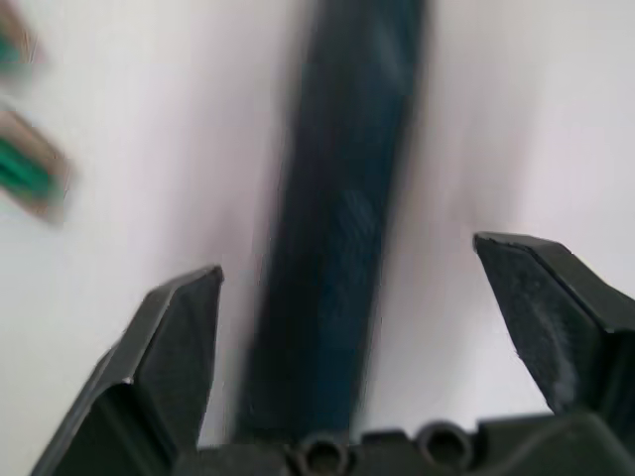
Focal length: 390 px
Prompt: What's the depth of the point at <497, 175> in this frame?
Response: Roughly 11.7 cm

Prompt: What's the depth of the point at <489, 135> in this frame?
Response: Roughly 11.9 cm

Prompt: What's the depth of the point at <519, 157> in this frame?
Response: Roughly 11.7 cm

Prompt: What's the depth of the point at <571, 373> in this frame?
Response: Roughly 6.8 cm

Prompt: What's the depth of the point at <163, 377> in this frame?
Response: Roughly 6.8 cm

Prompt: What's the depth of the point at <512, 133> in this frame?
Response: Roughly 11.8 cm

